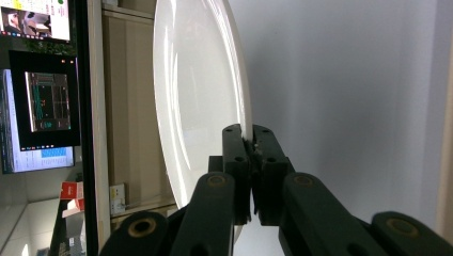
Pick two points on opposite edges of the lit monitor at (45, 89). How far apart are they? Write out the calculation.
True span ≈ 58.0 cm
Opposite edges: (42, 53), (50, 146)
Span in the image = √((50 − 42)² + (146 − 53)²) = 93 px
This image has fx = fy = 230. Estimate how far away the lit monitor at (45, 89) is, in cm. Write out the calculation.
Depth = focal length × true span / span in the image = 230 × 58.0 / 93 = 143.4 cm
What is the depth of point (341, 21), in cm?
14.7
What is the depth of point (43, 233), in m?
3.646
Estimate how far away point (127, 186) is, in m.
1.366
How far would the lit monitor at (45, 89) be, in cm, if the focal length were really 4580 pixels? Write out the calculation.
Depth = focal length × true span / span in the image = 4580 × 58.0 / 93 = 2856.3 cm
